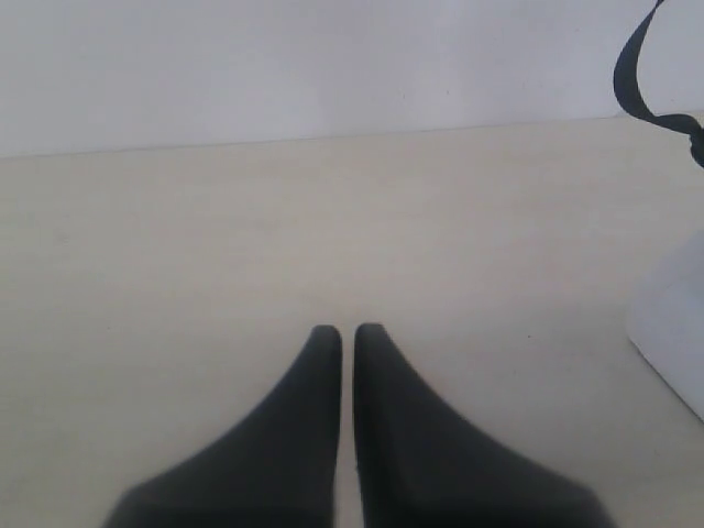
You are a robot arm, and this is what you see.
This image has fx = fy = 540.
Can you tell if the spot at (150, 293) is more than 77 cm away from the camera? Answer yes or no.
No.
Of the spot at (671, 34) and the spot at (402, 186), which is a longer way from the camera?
The spot at (671, 34).
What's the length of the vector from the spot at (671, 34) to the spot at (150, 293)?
58.0 cm.
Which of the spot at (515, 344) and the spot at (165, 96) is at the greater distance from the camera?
The spot at (165, 96).
